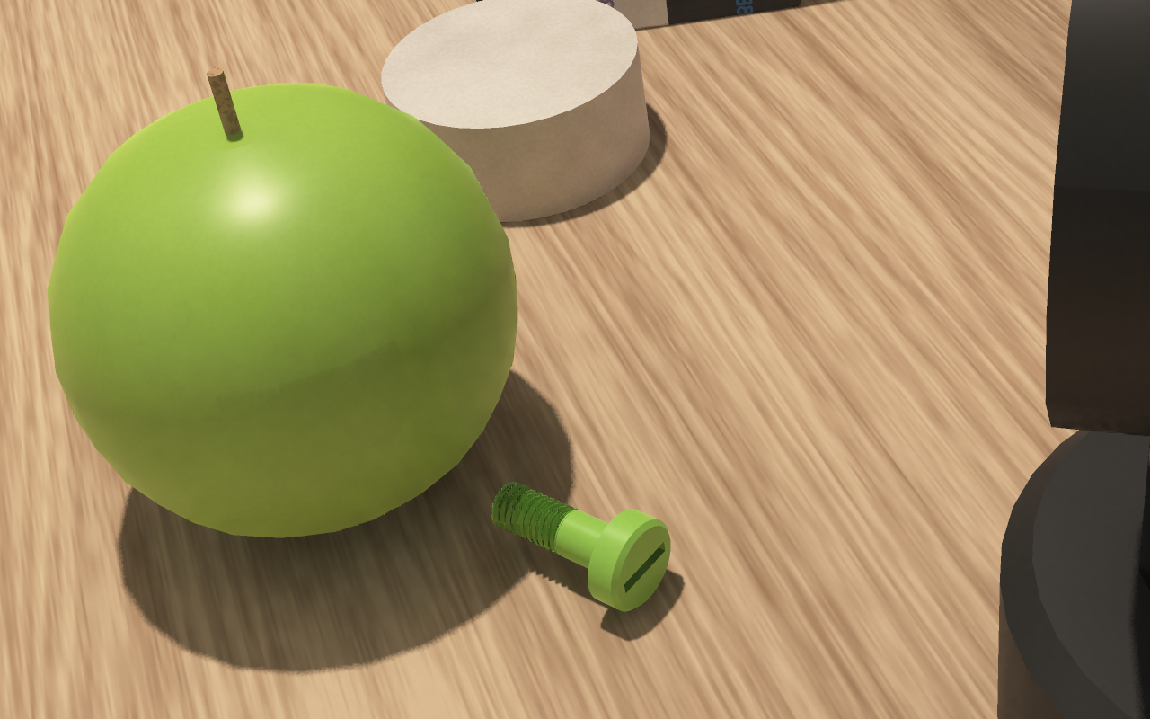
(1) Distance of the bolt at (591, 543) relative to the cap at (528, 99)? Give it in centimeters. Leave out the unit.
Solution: 11.4
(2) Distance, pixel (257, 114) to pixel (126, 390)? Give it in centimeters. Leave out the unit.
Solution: 4.7
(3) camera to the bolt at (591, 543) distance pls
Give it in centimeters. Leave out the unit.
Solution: 27.5
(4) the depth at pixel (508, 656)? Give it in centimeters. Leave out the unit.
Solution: 27.4
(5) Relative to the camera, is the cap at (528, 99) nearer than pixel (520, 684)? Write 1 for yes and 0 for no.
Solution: 0
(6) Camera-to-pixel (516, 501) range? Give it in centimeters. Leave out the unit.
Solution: 28.4
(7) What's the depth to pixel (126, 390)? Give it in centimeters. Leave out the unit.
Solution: 26.2
